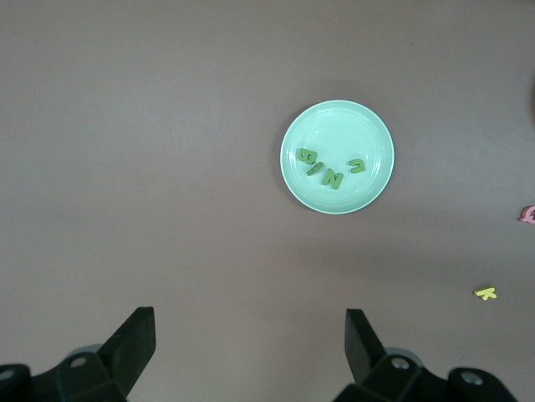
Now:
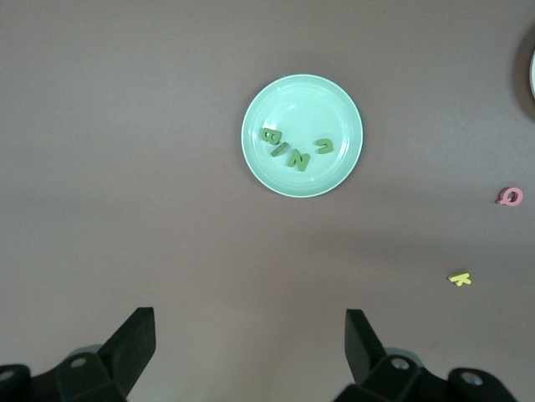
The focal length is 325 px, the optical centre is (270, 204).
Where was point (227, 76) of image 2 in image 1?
[267, 101]
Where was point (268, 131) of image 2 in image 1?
[304, 152]
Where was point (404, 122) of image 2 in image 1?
[431, 144]
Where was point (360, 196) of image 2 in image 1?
[390, 213]
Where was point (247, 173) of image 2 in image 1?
[283, 191]
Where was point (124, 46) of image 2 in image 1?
[171, 72]
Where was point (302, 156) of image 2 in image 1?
[336, 175]
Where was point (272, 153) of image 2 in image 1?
[307, 172]
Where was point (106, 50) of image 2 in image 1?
[155, 76]
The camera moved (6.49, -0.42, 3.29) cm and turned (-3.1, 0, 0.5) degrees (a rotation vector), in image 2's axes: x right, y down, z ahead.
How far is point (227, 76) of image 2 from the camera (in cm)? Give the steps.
Same point in image 1: (267, 101)
Lens distortion: small
With the camera's turn undone = (267, 101) rotated by (3.1, 0, -0.5) degrees = (266, 81)
Parallax in x = 266 − 227 = 39 px
Pixels from centre = 266 − 270 = -4 px
Depth = (focal length × move right − pixels from centre × move ahead) ÷ parallax = (325 × 6.49 − (-4) × 3.29) ÷ 39 = (2109.25 − (-13.16)) ÷ 39 = 2122.41 ÷ 39 = 54.4 cm
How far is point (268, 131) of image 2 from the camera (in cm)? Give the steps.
Same point in image 1: (304, 152)
Lens distortion: small
With the camera's turn undone = (304, 152) rotated by (3.1, 0, -0.5) degrees = (304, 133)
Parallax in x = 304 − 268 = 36 px
Pixels from centre = 304 − 270 = 34 px
Depth = (focal length × move right − pixels from centre × move ahead) ÷ parallax = (325 × 6.49 − 34 × 3.29) ÷ 36 = (2109.25 − 111.86) ÷ 36 = 1997.39 ÷ 36 = 55.5 cm
